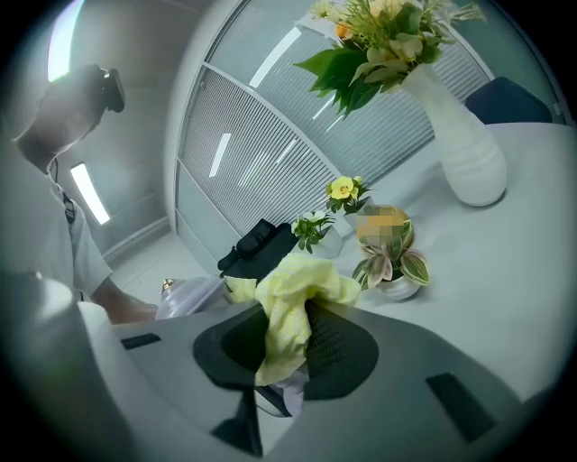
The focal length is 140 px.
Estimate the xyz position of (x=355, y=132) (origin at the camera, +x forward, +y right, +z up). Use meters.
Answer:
(0.557, 0.345, 0.493)

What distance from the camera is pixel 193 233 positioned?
203.5 centimetres

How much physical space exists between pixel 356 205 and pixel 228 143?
107.9cm

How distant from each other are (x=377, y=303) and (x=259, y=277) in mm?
941

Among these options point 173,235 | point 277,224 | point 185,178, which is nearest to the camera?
point 277,224

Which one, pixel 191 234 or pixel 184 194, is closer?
pixel 184 194

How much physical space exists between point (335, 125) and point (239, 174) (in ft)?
2.54

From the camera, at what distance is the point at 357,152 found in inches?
23.70

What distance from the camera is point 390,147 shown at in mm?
509

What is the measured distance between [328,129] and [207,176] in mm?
1187

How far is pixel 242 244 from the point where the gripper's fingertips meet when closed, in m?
0.98

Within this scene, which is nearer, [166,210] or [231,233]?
[231,233]

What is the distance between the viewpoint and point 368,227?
0.680 ft

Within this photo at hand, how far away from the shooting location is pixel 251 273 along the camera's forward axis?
3.385ft

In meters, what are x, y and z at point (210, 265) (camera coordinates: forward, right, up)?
(2.305, -1.431, -0.667)

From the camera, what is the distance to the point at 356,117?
517 mm

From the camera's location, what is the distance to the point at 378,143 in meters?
0.53

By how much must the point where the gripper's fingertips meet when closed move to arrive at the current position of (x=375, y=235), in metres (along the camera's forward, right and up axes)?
(0.038, 0.112, 0.046)

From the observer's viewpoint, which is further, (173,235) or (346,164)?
(173,235)

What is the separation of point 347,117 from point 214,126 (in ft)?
3.39

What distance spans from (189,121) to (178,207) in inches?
59.17

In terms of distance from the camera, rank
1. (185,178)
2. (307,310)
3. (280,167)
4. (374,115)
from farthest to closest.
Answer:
1. (185,178)
2. (280,167)
3. (374,115)
4. (307,310)

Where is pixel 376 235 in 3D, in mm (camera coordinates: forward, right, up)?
(144, 105, -7)

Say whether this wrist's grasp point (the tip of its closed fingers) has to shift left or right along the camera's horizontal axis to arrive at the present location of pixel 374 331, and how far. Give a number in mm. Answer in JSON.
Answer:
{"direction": "right", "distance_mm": 48}

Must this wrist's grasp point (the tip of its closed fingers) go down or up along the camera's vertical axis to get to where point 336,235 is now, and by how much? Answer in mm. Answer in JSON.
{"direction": "up", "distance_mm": 39}

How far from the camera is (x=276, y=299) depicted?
0.287 feet

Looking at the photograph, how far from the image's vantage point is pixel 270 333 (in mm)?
87
